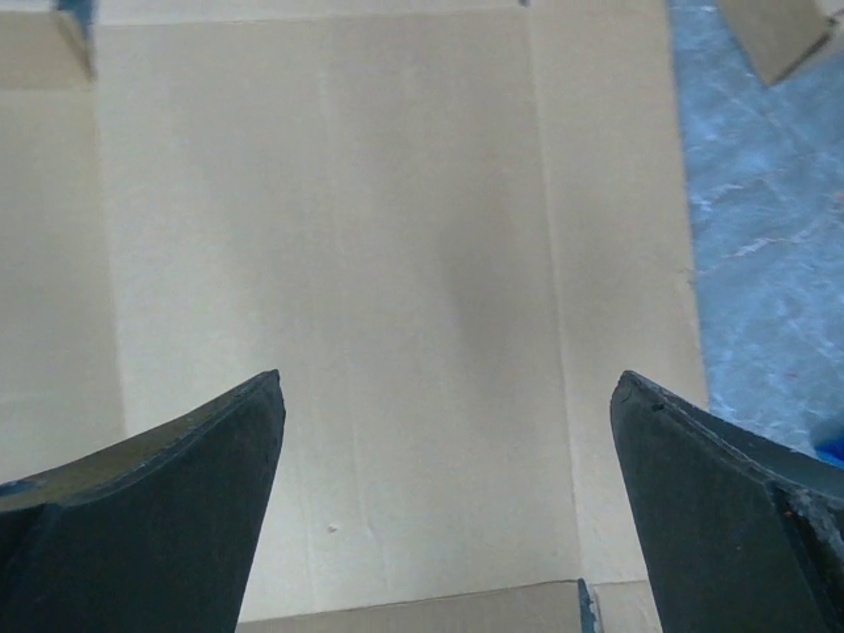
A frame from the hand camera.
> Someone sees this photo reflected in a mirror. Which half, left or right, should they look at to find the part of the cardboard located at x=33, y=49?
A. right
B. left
A
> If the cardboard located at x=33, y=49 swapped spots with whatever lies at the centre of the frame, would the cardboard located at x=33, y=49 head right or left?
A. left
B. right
B
